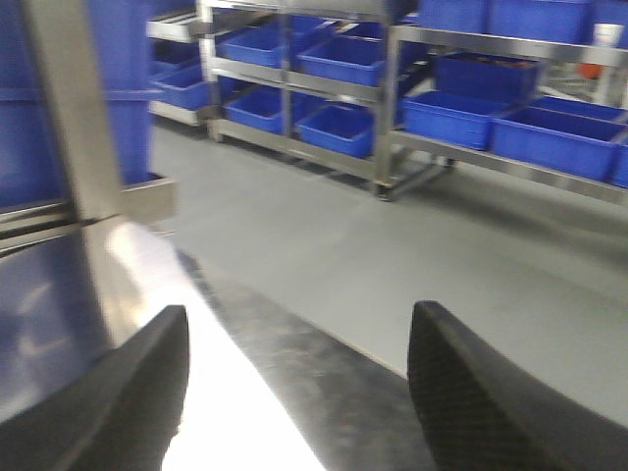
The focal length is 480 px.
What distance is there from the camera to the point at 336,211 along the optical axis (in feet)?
8.038

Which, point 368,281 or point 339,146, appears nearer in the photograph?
point 368,281

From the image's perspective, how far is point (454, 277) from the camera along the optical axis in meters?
1.957

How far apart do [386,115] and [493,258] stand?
2.782ft

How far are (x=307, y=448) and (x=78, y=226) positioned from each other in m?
0.466

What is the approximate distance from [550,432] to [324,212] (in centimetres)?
237.0

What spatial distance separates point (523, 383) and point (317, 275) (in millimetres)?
1877

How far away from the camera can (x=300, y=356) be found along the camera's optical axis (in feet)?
1.498

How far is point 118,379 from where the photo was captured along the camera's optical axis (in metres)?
0.084

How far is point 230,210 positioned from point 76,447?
2.400 m

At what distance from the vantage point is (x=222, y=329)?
490 mm

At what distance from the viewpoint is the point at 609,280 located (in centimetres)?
196.9

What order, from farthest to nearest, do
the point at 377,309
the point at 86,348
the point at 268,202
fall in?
the point at 268,202 → the point at 377,309 → the point at 86,348

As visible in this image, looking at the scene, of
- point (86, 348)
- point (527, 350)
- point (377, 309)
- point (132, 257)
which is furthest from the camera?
point (377, 309)

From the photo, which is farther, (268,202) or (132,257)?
(268,202)

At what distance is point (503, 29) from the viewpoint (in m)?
1.958

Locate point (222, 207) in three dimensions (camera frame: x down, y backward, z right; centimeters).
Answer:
(-3.7, -247.4, -41.5)

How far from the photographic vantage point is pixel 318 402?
16.13 inches

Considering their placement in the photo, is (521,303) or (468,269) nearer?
(521,303)

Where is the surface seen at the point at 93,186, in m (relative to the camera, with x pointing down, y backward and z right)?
(-0.038, -0.664, -0.286)

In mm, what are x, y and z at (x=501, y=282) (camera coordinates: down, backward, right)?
(268, -1936, 788)

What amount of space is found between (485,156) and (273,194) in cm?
108.5

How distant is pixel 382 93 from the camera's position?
7.732 feet
